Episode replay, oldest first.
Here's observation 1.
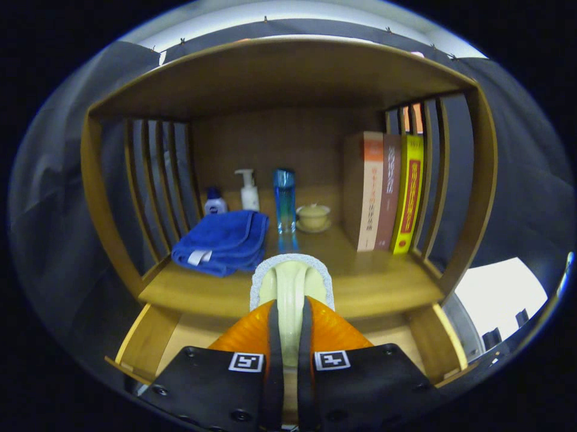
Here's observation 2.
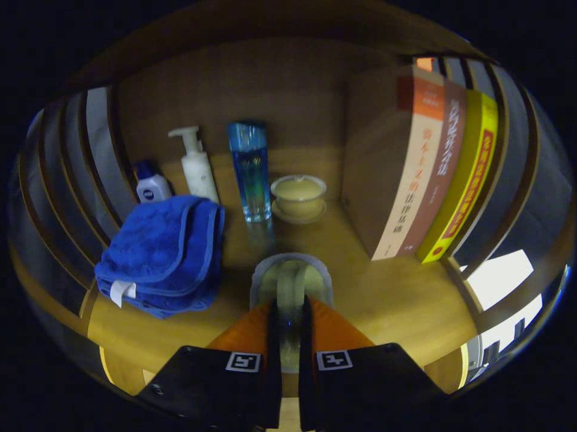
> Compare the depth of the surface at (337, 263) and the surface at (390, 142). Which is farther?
The surface at (337, 263) is the more distant one.
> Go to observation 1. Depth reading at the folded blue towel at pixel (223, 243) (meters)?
Somewhere near 0.362 metres.
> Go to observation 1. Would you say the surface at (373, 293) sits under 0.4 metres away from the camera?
Yes
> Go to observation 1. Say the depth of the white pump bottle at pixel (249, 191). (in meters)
It's about 0.514 metres away.
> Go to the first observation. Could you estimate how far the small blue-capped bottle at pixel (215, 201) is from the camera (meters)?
The camera is 0.522 metres from the small blue-capped bottle at pixel (215, 201).
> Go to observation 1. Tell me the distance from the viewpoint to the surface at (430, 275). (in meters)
It's 0.284 metres away.
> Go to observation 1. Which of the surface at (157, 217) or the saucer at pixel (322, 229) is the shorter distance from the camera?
It's the surface at (157, 217).
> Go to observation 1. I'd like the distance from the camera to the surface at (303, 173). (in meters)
That's 0.528 metres.
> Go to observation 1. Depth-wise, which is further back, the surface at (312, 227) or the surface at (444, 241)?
The farther one is the surface at (444, 241).
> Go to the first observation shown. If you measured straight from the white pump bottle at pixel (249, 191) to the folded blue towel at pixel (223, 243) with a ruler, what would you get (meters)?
I'd say 0.205 metres.
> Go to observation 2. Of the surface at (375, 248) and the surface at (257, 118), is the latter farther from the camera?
Yes
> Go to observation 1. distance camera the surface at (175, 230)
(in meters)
Maybe 0.435 metres.
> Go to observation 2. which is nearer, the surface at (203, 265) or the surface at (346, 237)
I'd say the surface at (203, 265).
